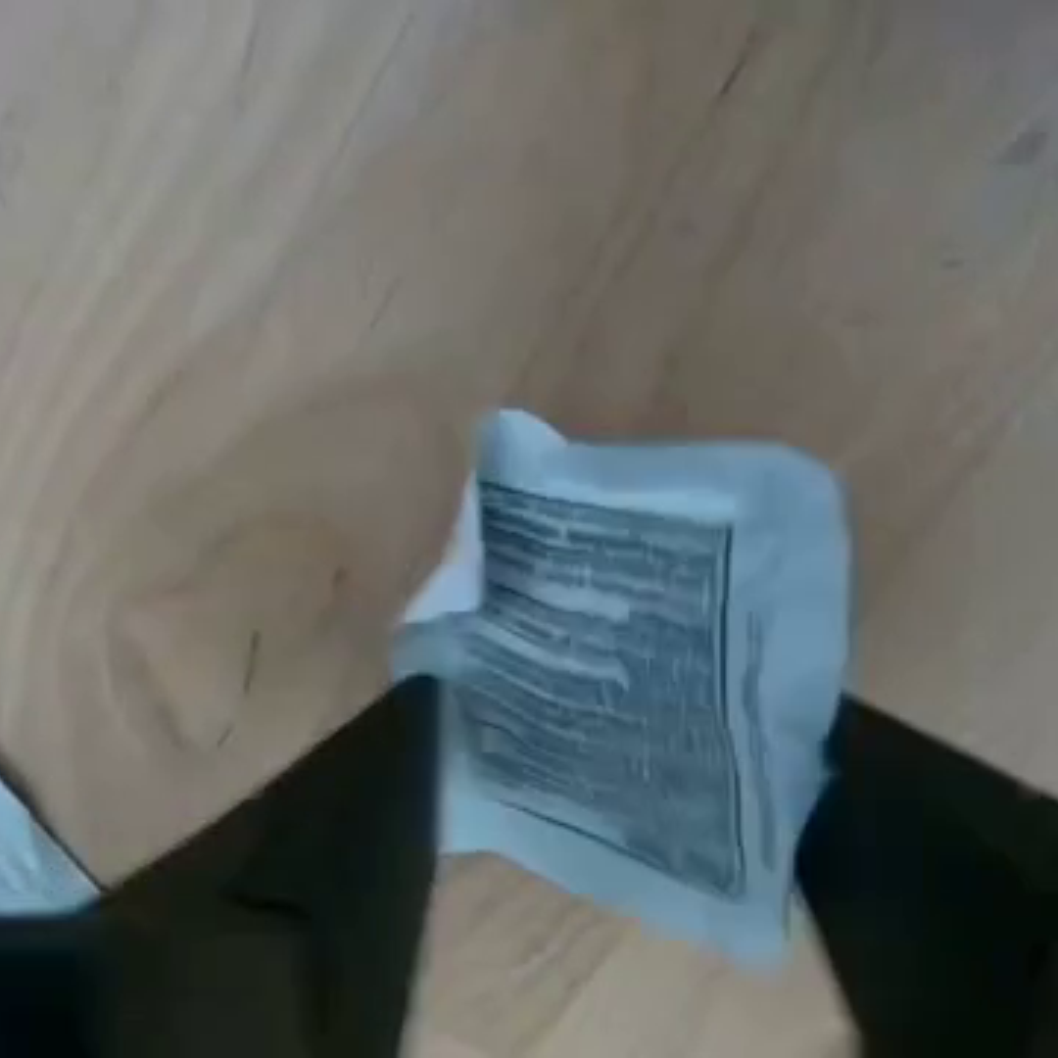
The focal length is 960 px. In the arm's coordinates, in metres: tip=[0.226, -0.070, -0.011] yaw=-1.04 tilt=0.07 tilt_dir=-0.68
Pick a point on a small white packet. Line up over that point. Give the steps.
Small white packet: pixel (627, 612)
Where the gripper would land: (595, 705)
Error right in the image ≈ 0.000 m
Error up in the image ≈ 0.017 m
Image right, in the arm's axes = (cos(yaw), sin(yaw)) = (cos(-1.04), sin(-1.04)) = (0.506, -0.862)
Image up, in the arm's axes = (-sin(yaw), cos(yaw)) = (0.862, 0.506)
Move = error right * image right + error up * image up = 0.000 * (0.506, -0.862) + 0.017 * (0.862, 0.506) = (0.015, 0.009) m
New position = tip + move = (0.226, -0.070) + (0.015, 0.009) = (0.241, -0.061) m
Distance to move = sqrt(0.015^2 + 0.009^2) = 0.017 m
Lined up already (within 0.02 m)? 0.017 < 0.02, so yes
